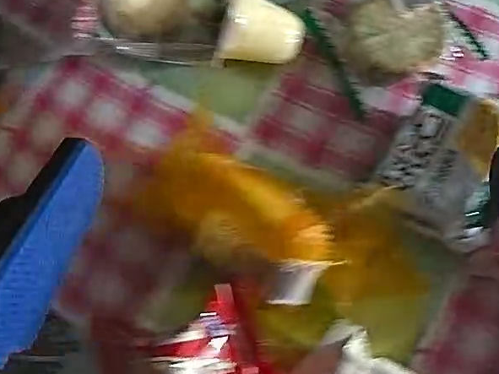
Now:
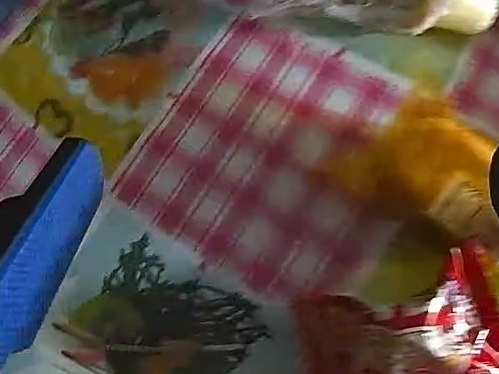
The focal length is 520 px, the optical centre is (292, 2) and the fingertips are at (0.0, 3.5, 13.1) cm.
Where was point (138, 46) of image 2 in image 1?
out of view
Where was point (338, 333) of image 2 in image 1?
[124, 355]
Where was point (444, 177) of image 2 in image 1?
[201, 216]
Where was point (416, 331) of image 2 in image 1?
[165, 361]
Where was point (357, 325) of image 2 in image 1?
[134, 349]
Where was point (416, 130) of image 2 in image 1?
[180, 167]
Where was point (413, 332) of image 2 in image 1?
[162, 361]
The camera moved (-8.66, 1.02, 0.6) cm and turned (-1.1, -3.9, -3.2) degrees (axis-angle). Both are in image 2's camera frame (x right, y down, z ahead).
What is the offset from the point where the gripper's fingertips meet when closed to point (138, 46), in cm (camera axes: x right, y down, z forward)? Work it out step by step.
Same point in image 1: out of view, so can't triangulate
Depth ≈ 28.3 cm
Right of the camera ≈ -8.7 cm
Down from the camera ≈ 2.5 cm
From the fingertips = (right, down, depth) − fingertips = (-8.7, 2.5, 28.3) − (0.0, 3.5, 13.1) = (-8.7, -1.0, 15.2) cm
Between the fingers? no
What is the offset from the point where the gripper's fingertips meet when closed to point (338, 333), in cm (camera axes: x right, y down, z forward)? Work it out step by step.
Same point in image 1: (124, 355)
Lens distortion: too large to triangulate
Depth ≈ 17.7 cm
Right of the camera ≈ 1.8 cm
Down from the camera ≈ 13.3 cm
From the fingertips = (right, down, depth) − fingertips = (1.8, 13.3, 17.7) − (0.0, 3.5, 13.1) = (1.8, 9.8, 4.6) cm
Between the fingers? no
